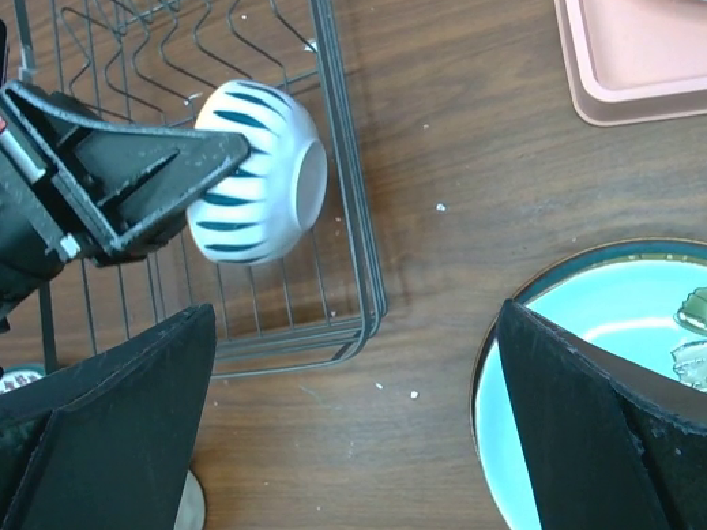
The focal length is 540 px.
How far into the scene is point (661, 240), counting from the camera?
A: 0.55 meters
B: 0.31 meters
B
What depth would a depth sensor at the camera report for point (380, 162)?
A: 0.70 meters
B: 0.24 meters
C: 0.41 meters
C
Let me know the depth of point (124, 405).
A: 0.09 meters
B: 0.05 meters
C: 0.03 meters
A
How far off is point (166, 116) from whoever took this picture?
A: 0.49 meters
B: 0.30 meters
A
